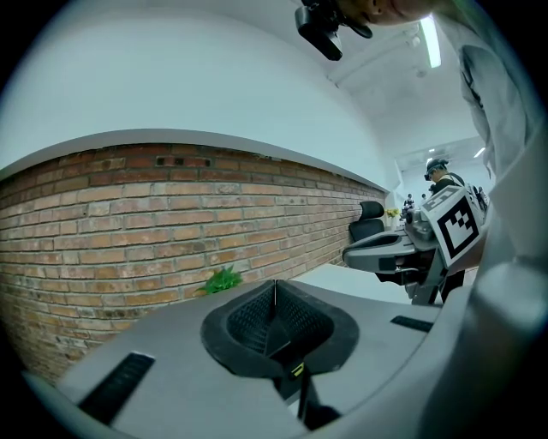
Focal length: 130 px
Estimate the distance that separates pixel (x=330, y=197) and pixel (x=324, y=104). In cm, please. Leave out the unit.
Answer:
86.6
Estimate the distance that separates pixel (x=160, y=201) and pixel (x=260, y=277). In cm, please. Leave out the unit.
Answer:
55.7
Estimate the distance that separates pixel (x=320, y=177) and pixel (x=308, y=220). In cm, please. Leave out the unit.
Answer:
38.6
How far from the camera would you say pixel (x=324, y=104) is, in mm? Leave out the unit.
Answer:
902
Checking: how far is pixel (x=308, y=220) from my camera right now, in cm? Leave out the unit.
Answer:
83.2
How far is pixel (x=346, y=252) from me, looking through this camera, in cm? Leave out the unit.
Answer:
18.5
